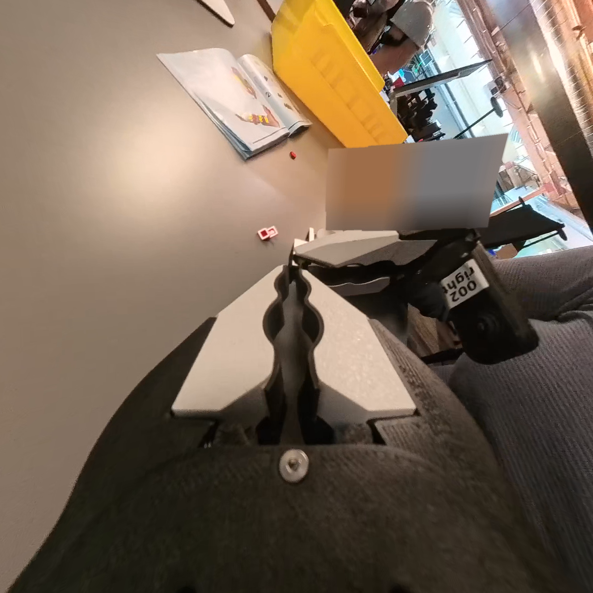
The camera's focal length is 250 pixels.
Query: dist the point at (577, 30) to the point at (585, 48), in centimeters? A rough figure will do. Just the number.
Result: 29
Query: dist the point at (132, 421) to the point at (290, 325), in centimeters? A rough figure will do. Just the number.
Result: 14
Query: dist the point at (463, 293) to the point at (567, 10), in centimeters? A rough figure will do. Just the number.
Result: 663
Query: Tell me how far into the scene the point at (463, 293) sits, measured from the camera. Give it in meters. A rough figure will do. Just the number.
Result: 0.21
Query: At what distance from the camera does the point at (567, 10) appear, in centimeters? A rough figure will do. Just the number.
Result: 364
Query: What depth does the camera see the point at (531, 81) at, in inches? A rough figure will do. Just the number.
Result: 172
